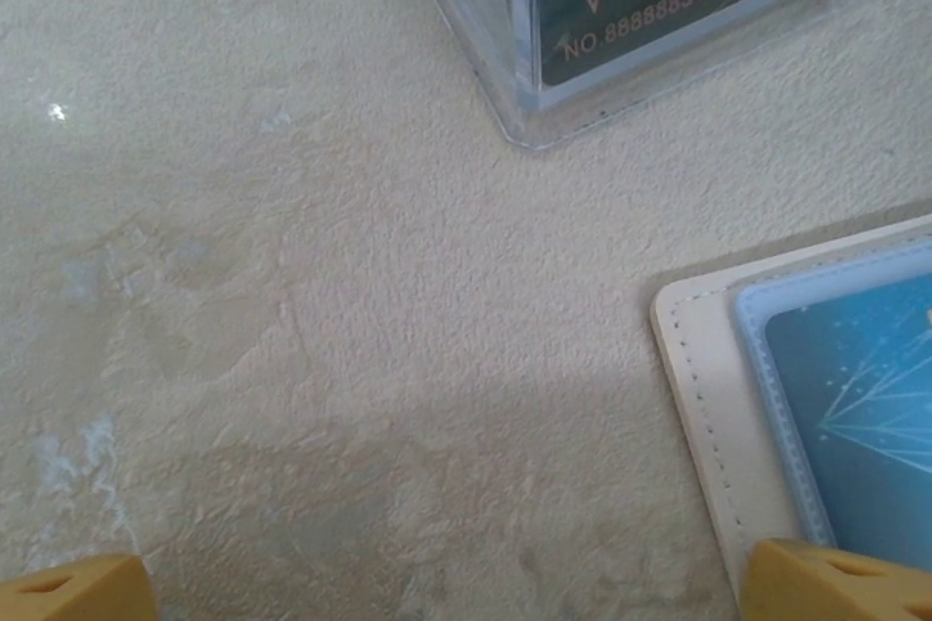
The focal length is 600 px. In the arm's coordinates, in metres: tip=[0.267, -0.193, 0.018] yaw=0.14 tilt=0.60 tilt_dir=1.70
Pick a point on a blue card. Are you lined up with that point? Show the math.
Blue card: at (863, 405)
Spot straight below the gripper: (440, 567)
Gap right in the picture ≈ 0.067 m
Gap up in the picture ≈ 0.026 m
Picture right, in the arm's axes = (cos(yaw), sin(yaw)) = (cos(0.14), sin(0.14)) = (0.990, 0.140)
Picture up, in the arm's axes = (-sin(yaw), cos(yaw)) = (-0.140, 0.990)
Move = gap right * picture right + gap up * picture up = 0.067 * (0.990, 0.140) + 0.026 * (-0.140, 0.990) = (0.063, 0.035) m
Goal = tip + move = (0.267, -0.193) + (0.063, 0.035) = (0.330, -0.158) m
Length of the move = sqrt(0.063^2 + 0.035^2) = 0.072 m
Lined up (within 0.02 m)? 0.072 >= 0.02, so no
